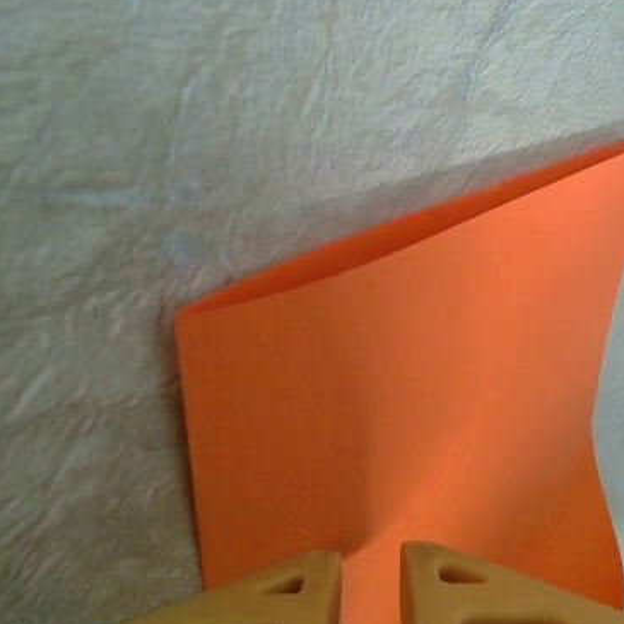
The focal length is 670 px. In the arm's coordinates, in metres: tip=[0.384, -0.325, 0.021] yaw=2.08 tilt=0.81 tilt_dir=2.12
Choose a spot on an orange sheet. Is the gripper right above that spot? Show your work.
Orange sheet: at (390, 388)
Where the gripper would land: (350, 562)
Error right in the image ~ 0.006 m
Error up in the image ~ 0.027 m
Image right, in the arm's axes = (cos(yaw), sin(yaw)) = (cos(2.08), sin(2.08)) = (-0.487, 0.873)
Image up, in the arm's axes = (-sin(yaw), cos(yaw)) = (-0.873, -0.487)
Move = error right * image right + error up * image up = 0.006 * (-0.487, 0.873) + 0.027 * (-0.873, -0.487) = (-0.026, -0.008) m
Goal = tip + move = (0.384, -0.325) + (-0.026, -0.008) = (0.358, -0.333) m
Distance to move = sqrt((-0.026)**2 + (-0.008)**2) = 0.027 m
Lined up (within 0.02 m)? 0.027 >= 0.02, so no
